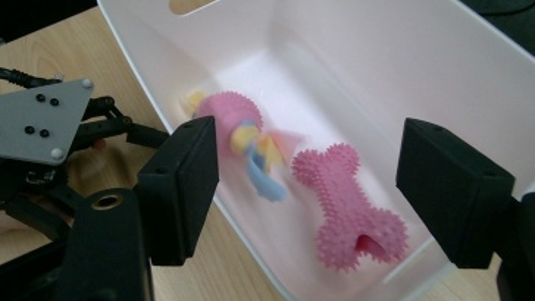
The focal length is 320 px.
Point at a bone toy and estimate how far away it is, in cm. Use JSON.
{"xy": [363, 229], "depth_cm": 21.0}
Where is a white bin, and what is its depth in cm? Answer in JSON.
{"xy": [341, 40], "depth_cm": 30.3}
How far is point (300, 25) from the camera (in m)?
0.34
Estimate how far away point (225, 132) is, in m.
0.26
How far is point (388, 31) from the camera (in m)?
0.25
